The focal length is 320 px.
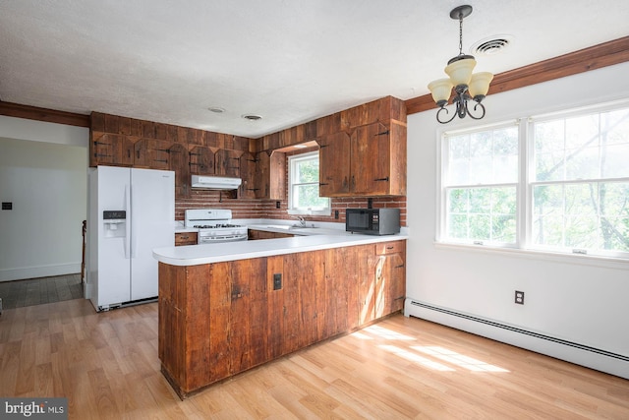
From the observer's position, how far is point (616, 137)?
7.86 feet

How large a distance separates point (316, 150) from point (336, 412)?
3.64 metres

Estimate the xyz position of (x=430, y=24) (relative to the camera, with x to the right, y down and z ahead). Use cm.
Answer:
(75, -119, 204)

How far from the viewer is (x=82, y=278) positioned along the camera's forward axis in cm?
507

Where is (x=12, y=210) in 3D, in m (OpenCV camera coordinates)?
(-4.89, 0.02, 5.16)

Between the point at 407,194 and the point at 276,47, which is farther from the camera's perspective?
the point at 407,194

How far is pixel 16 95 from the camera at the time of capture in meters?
3.39

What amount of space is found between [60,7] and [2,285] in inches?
197

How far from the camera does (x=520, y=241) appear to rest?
9.28 ft

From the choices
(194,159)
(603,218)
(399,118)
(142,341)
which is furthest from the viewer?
(194,159)

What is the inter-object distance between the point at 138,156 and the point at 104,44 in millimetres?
2149

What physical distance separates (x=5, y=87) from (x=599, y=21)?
4963 millimetres

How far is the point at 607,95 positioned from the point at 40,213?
24.6 ft

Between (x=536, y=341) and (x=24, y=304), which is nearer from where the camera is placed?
(x=536, y=341)

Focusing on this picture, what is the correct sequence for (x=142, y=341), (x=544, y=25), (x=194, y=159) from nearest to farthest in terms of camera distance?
1. (x=544, y=25)
2. (x=142, y=341)
3. (x=194, y=159)

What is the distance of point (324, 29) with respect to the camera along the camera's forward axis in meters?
2.11

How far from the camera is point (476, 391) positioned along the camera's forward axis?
7.00 ft

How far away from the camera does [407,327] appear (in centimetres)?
331

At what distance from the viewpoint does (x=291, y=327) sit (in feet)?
8.51

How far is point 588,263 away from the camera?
8.06 feet

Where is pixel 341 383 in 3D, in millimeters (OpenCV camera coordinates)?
(189, 1211, 2232)

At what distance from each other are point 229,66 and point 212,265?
1.68 metres

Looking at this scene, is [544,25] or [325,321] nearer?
[544,25]
